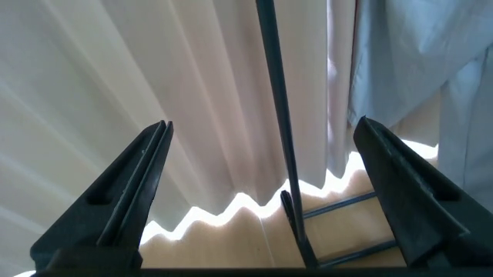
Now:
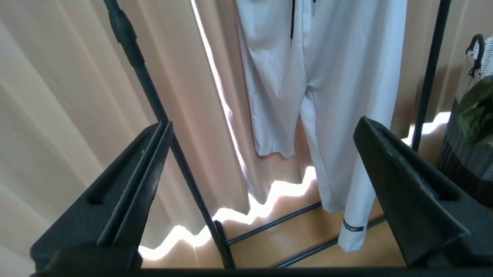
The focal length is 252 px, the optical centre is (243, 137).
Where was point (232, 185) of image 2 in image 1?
[313, 156]
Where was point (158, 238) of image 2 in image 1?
[221, 205]
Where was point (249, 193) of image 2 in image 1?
[329, 165]
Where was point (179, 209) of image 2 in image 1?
[246, 176]
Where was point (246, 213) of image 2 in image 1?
[319, 186]
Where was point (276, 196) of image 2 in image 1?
[353, 170]
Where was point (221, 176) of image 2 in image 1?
[303, 146]
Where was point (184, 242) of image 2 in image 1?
[248, 211]
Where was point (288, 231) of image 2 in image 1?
[369, 211]
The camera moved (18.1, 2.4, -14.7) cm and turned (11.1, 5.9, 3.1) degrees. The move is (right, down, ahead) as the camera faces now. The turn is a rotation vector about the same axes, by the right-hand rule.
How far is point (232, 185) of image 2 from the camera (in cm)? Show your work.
Match in image 1: (313, 156)
Lens distortion: small
Corrected for the turn = (313, 156) rotated by (-11.1, -5.9, -3.1) degrees = (290, 202)
Disparity in x = 290 − 232 = 58 px
Pixels from centre = 290 − 243 = 47 px
Depth = (focal length × move right − pixels from centre × move ahead) ÷ disparity = (252 × 18.1 − 47 × (-14.7)) ÷ 58 = (4561.2 − (-690.9)) ÷ 58 = 5252.1 ÷ 58 = 90.6 cm
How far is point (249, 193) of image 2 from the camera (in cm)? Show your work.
Match in image 1: (329, 165)
Lens distortion: small
Corrected for the turn = (329, 165) rotated by (-11.1, -5.9, -3.1) degrees = (306, 210)
Disparity in x = 306 − 249 = 57 px
Pixels from centre = 306 − 243 = 63 px
Depth = (focal length × move right − pixels from centre × move ahead) ÷ disparity = (252 × 18.1 − 63 × (-14.7)) ÷ 57 = (4561.2 − (-926.1)) ÷ 57 = 5487.3 ÷ 57 = 96.3 cm
